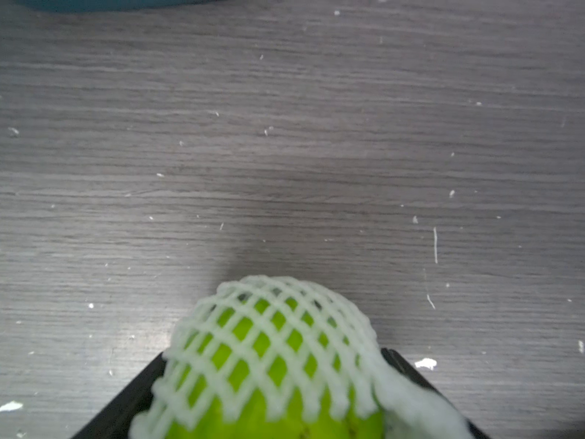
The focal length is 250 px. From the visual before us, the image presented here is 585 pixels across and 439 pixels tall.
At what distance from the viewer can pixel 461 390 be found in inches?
4.93

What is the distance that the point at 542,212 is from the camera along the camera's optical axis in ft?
0.40

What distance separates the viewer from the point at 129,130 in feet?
0.36

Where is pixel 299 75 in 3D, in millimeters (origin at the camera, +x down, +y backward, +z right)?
(-61, -113, 3)

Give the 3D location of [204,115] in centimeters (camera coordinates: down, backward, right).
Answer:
(-4.5, -11.1, -4.1)

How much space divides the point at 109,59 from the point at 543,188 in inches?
8.21

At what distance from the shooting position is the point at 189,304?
115mm

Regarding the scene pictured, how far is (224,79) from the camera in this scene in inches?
4.36

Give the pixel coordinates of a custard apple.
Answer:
(265, 380)

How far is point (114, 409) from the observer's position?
63 millimetres

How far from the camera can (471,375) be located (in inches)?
4.93

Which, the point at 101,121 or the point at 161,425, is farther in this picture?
the point at 101,121

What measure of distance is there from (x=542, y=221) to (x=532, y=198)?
0.01 m

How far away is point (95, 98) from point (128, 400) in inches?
4.56

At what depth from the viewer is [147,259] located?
113 mm

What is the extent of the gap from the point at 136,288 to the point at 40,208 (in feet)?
0.18
